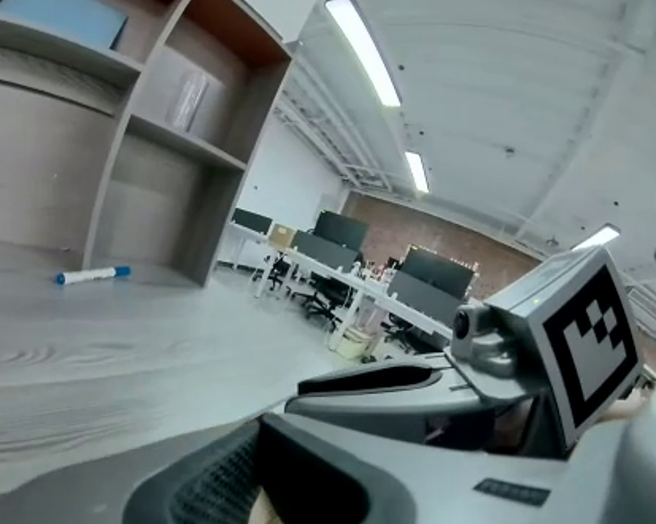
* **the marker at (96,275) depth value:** 26 centimeters.
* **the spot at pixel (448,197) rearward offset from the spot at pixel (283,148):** 72 centimeters.
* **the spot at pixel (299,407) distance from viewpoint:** 12 centimeters.
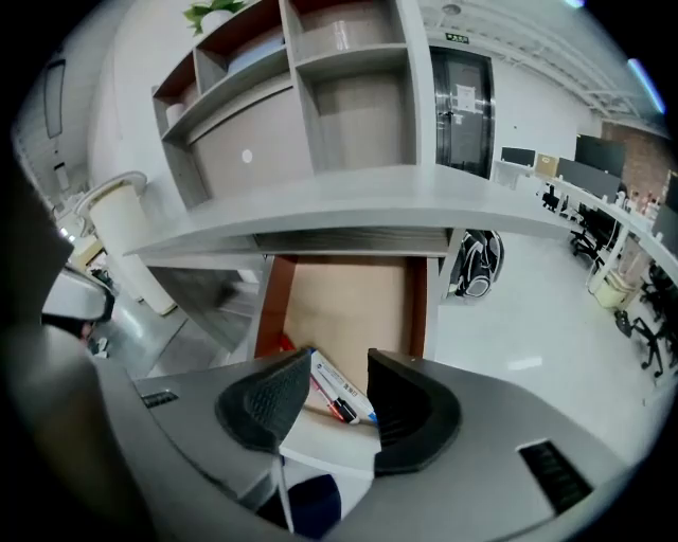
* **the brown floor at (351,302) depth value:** 20 centimeters.
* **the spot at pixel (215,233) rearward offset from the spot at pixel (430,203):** 4 centimeters.
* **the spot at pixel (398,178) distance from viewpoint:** 16 centimeters.
